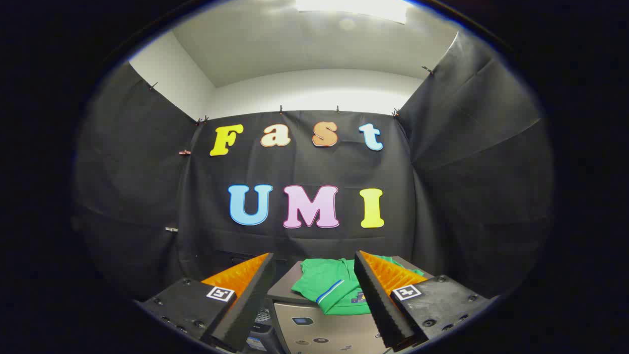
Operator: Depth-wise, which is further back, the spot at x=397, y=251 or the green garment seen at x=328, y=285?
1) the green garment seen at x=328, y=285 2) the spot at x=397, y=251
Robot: 2
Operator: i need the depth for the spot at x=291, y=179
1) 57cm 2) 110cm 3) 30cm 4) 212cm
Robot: 2
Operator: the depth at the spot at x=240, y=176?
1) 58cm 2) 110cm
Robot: 2
